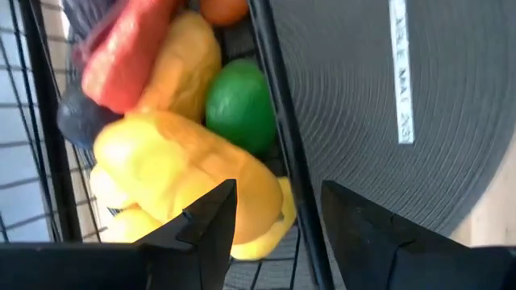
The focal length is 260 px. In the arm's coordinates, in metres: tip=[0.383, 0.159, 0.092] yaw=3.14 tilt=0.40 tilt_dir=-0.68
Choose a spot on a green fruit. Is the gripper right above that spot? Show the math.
Green fruit: at (240, 120)
Spot straight below the gripper: (312, 160)
Offset right in the picture ≈ -0.043 m
Offset up in the picture ≈ 0.031 m
Picture right, in the arm's axes = (cos(yaw), sin(yaw)) = (cos(3.14), sin(3.14)) = (-1.000, 0.002)
Picture up, in the arm's axes = (-sin(yaw), cos(yaw)) = (-0.002, -1.000)
Move = offset right × picture right + offset up × picture up = -0.043 × (-1.000, 0.002) + 0.031 × (-0.002, -1.000) = (0.043, -0.031) m
New position = tip + move = (0.383, 0.159) + (0.043, -0.031) = (0.426, 0.128) m
Length of the move = √(0.043² + (-0.031)²) = 0.053 m
Lined up (within 0.02 m)? 0.053 ≥ 0.02, so no
